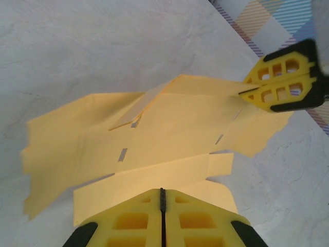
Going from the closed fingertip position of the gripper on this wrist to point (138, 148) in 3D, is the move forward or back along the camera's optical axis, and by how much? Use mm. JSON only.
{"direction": "forward", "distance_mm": 112}

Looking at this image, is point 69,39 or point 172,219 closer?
point 172,219

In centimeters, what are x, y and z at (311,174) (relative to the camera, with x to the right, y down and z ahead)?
(31.4, 10.6, 41.9)

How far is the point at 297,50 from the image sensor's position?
155 millimetres

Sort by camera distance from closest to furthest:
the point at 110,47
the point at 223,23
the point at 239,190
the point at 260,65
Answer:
the point at 260,65 < the point at 239,190 < the point at 110,47 < the point at 223,23

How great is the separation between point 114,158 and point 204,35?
0.462 meters

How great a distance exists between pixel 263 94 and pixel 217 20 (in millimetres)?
522

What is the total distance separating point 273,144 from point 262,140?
0.156 meters

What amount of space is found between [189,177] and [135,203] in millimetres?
223

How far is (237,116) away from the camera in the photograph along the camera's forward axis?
0.826ft

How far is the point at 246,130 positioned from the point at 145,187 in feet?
0.542

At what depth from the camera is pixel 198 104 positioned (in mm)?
197

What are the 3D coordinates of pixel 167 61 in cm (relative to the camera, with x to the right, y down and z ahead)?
(1.1, -12.9, 42.1)

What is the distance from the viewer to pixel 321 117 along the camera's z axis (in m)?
0.586

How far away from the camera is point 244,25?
0.673 metres

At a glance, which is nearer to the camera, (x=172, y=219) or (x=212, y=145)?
(x=172, y=219)

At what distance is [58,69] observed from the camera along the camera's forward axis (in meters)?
0.312

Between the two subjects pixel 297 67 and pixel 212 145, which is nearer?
pixel 297 67

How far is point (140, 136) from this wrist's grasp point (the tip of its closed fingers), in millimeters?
104

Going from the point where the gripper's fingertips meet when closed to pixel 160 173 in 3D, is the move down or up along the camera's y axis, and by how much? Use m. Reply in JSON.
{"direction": "down", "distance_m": 0.027}

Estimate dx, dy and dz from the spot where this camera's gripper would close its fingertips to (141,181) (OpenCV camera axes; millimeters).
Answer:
(-25, 34, 150)

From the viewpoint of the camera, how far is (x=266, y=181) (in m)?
0.363

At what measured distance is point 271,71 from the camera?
173 mm

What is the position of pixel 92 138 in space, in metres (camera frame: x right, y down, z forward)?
(-0.056, 0.012, 0.164)

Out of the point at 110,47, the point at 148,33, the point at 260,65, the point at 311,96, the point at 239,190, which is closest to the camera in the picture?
the point at 311,96

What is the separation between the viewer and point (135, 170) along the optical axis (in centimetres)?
23.3

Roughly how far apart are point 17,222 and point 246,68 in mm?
556
